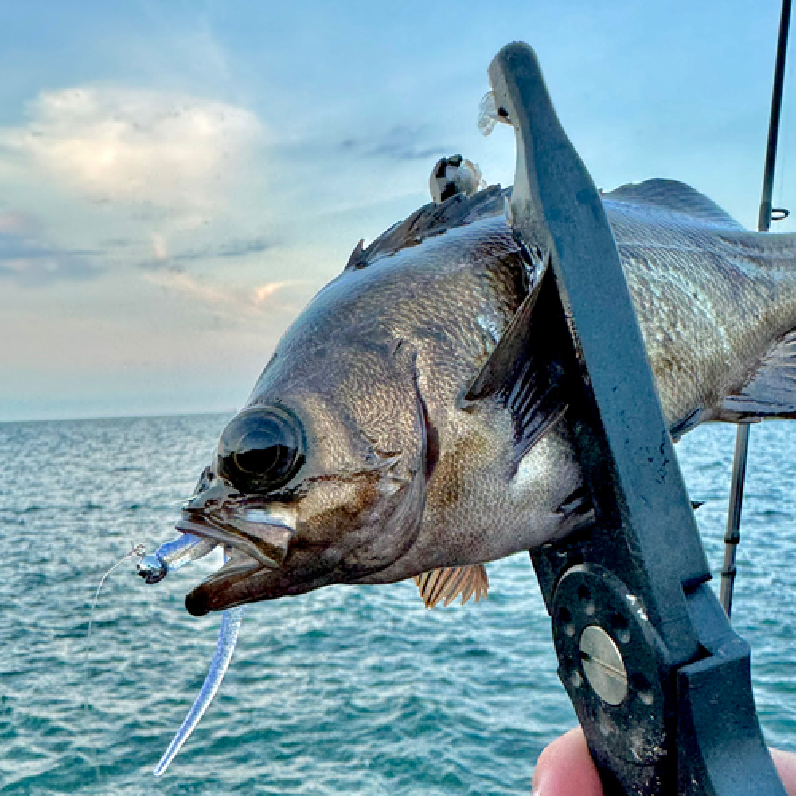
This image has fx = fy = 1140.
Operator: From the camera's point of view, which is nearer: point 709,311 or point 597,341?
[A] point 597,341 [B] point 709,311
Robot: A
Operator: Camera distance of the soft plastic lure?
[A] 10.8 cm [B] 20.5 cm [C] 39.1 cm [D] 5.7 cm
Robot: B
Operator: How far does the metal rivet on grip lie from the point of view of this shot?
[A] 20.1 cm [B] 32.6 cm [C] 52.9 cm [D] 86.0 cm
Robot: A
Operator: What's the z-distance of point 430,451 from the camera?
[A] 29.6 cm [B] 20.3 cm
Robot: B
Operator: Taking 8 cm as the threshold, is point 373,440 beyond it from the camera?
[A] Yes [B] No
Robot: A
